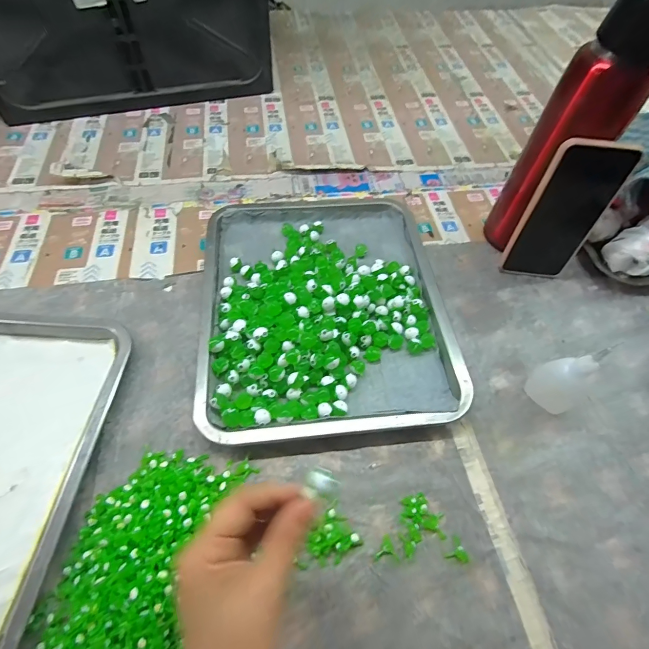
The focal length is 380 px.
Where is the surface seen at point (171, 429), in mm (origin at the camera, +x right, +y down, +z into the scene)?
(-141, 96, 349)

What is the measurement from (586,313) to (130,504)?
51.2 centimetres

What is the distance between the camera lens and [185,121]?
2.028ft

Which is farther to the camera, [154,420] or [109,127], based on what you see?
[109,127]

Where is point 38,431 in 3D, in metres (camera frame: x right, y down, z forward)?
(-0.262, 0.098, 0.348)

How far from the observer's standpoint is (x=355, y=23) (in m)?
0.840

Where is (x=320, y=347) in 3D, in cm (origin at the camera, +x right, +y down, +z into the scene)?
(-0.4, 2.3, 38.2)

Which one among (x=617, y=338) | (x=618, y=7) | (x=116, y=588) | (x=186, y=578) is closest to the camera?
(x=186, y=578)

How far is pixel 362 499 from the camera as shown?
0.329m

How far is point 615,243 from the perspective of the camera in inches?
17.40

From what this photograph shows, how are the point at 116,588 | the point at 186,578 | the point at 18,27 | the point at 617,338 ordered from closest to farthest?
the point at 186,578, the point at 116,588, the point at 617,338, the point at 18,27

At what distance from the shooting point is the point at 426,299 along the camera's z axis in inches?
16.75

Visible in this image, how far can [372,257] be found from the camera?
479mm

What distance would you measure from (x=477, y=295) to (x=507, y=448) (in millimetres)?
182

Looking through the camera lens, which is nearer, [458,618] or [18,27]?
[458,618]

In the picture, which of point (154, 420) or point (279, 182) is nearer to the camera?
point (154, 420)

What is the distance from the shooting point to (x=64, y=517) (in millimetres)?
297

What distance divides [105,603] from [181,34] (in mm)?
699

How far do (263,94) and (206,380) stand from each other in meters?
0.549

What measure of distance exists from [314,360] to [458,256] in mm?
249

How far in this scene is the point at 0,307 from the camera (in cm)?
41.0

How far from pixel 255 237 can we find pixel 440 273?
9.34 inches

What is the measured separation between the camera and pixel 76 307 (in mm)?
416
